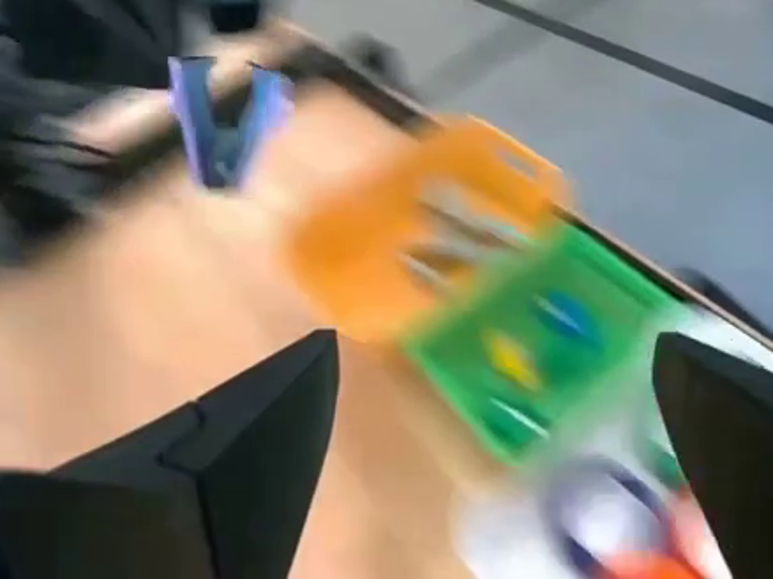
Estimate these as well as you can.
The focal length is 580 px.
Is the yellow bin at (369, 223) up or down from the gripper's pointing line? down
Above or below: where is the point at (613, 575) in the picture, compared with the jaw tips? below
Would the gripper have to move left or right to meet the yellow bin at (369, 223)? left
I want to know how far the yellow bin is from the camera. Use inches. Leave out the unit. 19.7
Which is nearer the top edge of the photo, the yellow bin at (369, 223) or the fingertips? the yellow bin at (369, 223)
